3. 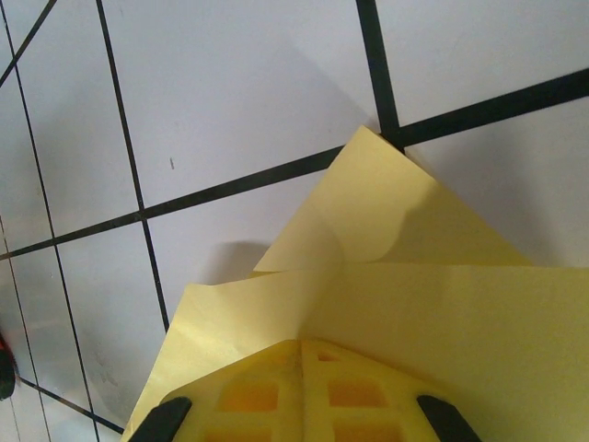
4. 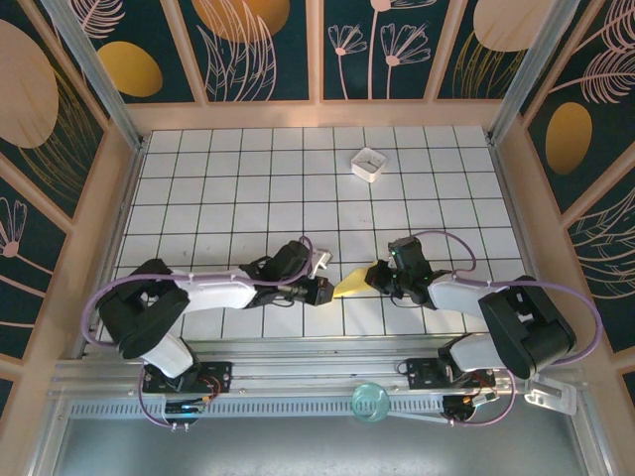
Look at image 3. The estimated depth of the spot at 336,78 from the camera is 3.0 in.
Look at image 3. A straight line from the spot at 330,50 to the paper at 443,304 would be 2.2 in long.
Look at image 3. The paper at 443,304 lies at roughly 2.6 in from the camera.
